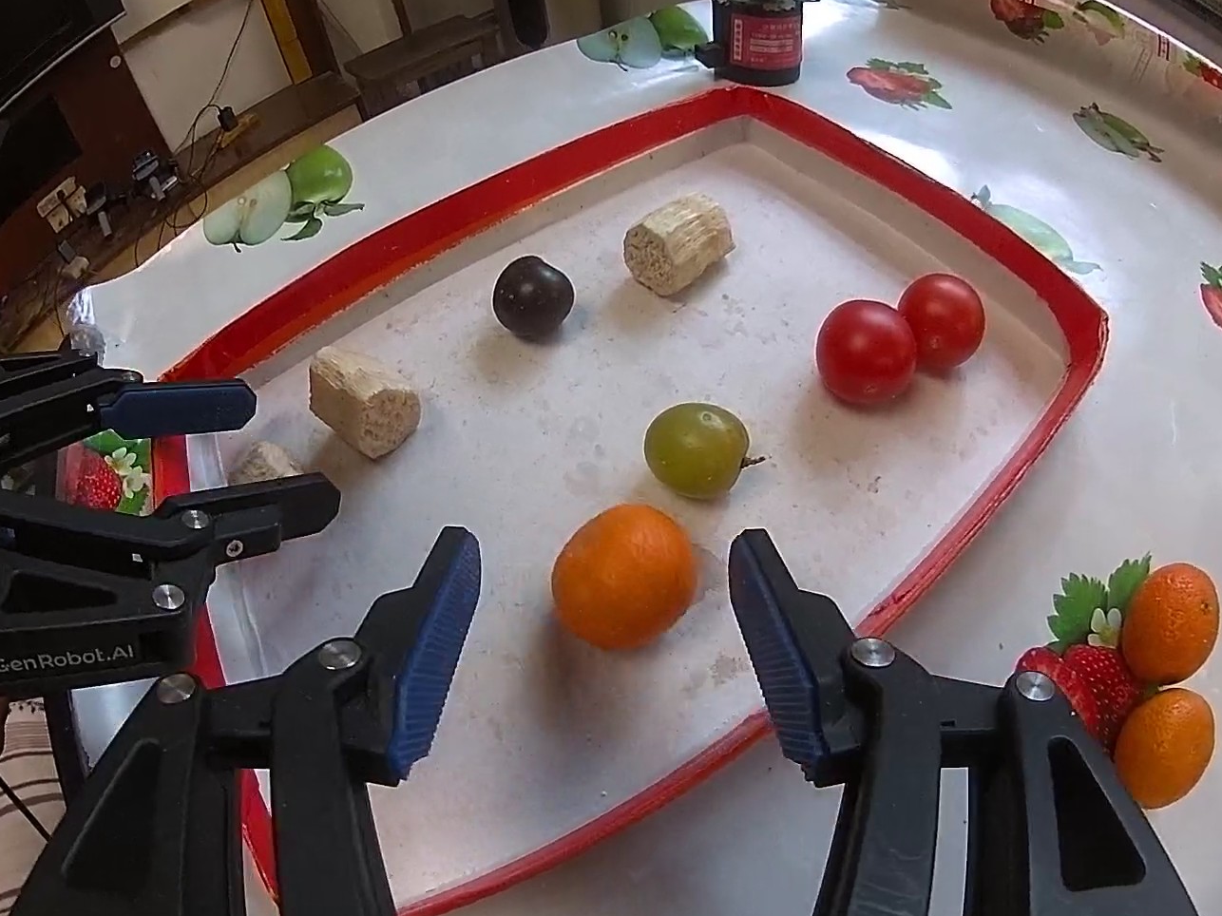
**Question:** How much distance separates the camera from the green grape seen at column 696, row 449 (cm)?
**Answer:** 14.8 centimetres

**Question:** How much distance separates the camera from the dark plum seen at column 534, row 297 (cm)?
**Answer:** 18.9 centimetres

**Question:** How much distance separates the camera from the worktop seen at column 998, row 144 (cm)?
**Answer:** 26.4 centimetres

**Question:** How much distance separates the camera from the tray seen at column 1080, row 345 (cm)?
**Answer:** 15.4 centimetres

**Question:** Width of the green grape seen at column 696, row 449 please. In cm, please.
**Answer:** 2.7 centimetres

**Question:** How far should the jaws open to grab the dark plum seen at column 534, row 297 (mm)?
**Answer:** 27 millimetres

